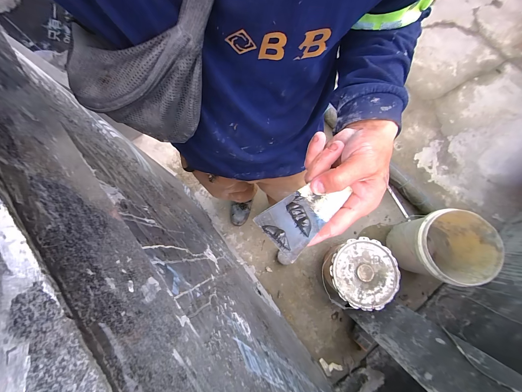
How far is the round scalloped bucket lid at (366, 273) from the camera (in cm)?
101.5
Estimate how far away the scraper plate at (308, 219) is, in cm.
22.3
